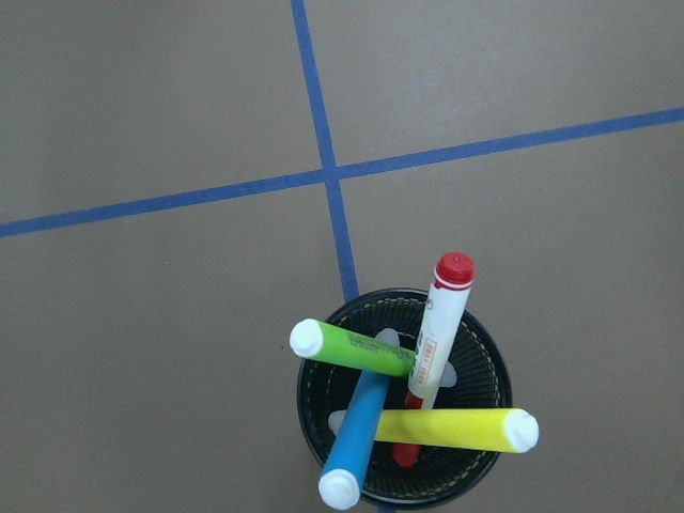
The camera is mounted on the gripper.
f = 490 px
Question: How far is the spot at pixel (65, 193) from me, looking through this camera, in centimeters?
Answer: 35

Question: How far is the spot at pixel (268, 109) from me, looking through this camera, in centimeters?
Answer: 36

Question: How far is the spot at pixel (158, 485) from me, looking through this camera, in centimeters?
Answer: 29

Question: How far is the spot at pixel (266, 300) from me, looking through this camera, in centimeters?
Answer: 32

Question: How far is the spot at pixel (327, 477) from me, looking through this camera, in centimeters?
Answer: 18

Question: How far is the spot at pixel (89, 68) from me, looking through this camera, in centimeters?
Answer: 38

